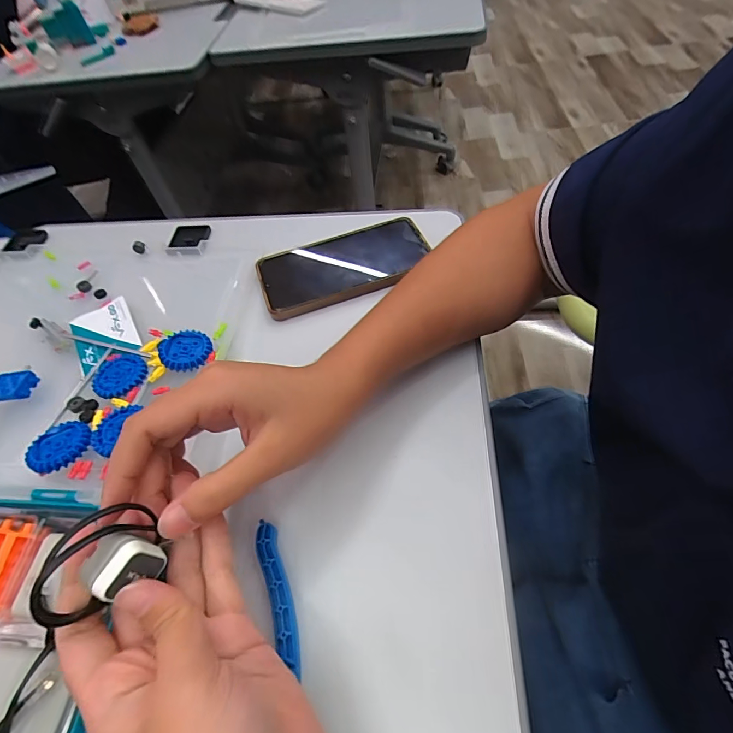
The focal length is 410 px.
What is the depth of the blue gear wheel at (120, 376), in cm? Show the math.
Edge pixels: (94, 376), (147, 376)
True span across the line of sight ≈ 4.1 cm
Span in pixels = 147 - 94 = 53 px
Distance from the camera = focal length · true span / span in pixels = 410 · 4.1 / 53 = 31.7 cm
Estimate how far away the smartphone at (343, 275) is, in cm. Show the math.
Edge pixels: (263, 292), (427, 242)
True span across the line of sight ≈ 16.0 cm
Span in pixels = √((427 - 263)² + (292 - 242)²) = 171 px
Distance from the camera = focal length · true span / span in pixels = 410 · 16.0 / 171 = 38.4 cm
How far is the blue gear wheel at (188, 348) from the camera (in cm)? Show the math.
Edge pixels: (158, 351), (213, 351)
True span across the line of sight ≈ 4.4 cm
Span in pixels = 213 - 158 = 55 px
Distance from the camera = focal length · true span / span in pixels = 410 · 4.4 / 55 = 32.8 cm
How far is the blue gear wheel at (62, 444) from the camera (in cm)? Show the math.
Edge pixels: (28, 468), (89, 427)
True span across the line of sight ≈ 5.0 cm
Span in pixels = √((89 - 28)² + (468 - 427)²) = 73 px
Distance from the camera = focal length · true span / span in pixels = 410 · 5.0 / 73 = 28.1 cm
